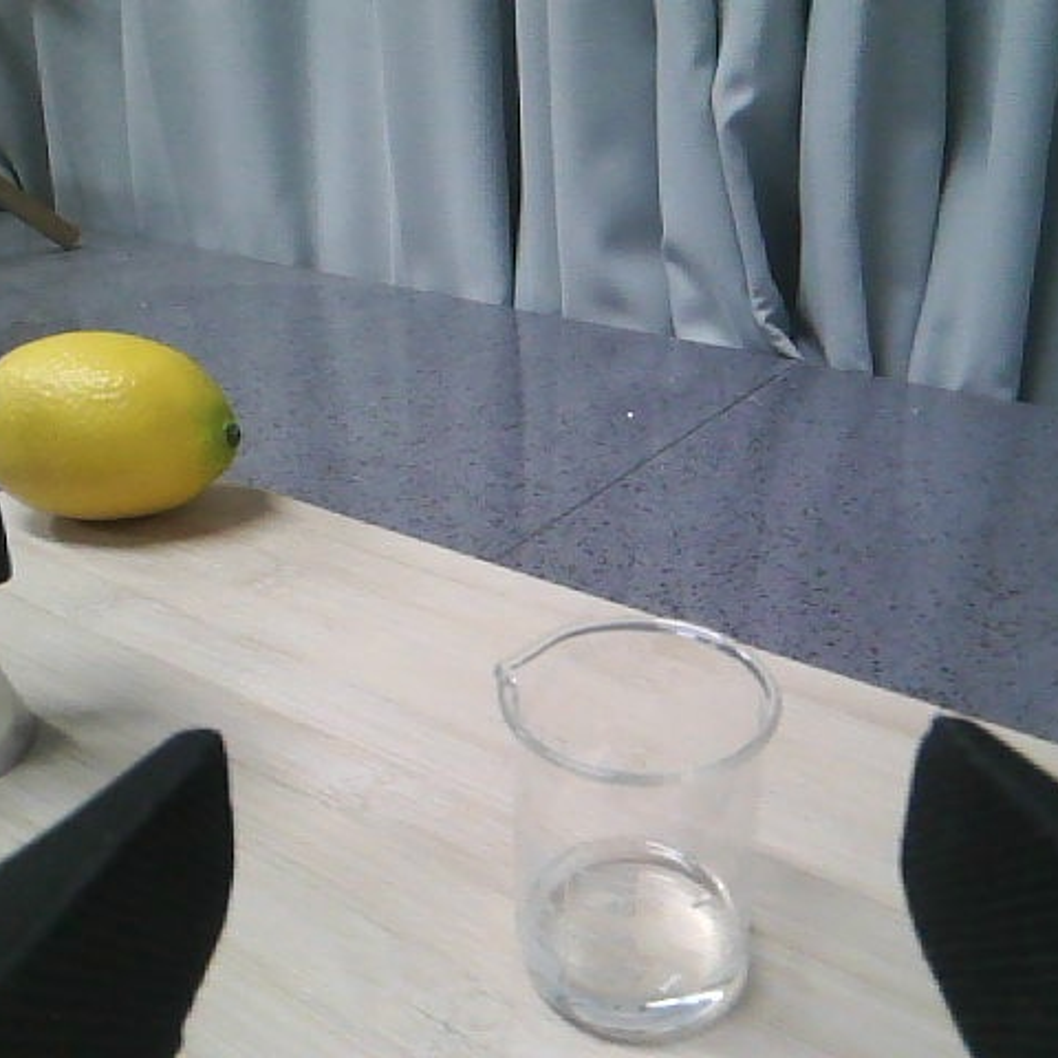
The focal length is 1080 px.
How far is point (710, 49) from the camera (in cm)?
56.9
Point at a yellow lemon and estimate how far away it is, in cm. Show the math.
Pixel: (98, 424)
Endpoints: (104, 331), (104, 519)
Span in the image = 519 − 331 = 188 px
Actual span ≈ 6.2 cm
Depth = focal length × actual span ÷ span in the image = 1080 × 6.2 ÷ 188 = 35.6 cm
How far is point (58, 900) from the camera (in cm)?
8.0
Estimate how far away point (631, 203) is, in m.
0.654
